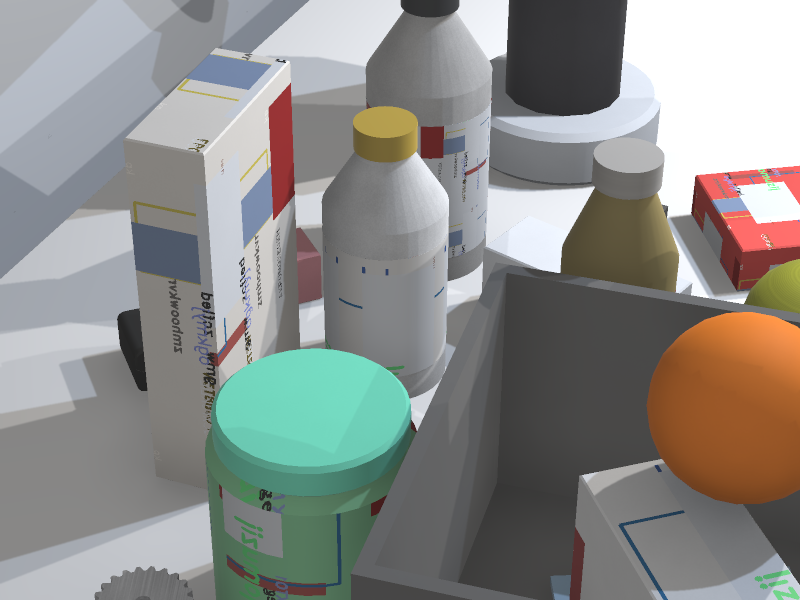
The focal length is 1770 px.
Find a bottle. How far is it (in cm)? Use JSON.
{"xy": [387, 252], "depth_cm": 82.5}
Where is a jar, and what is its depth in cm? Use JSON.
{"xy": [301, 471], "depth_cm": 66.9}
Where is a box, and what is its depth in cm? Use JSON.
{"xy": [212, 243], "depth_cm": 74.0}
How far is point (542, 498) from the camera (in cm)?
81.2
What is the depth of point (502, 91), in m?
1.07
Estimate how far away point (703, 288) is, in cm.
95.7
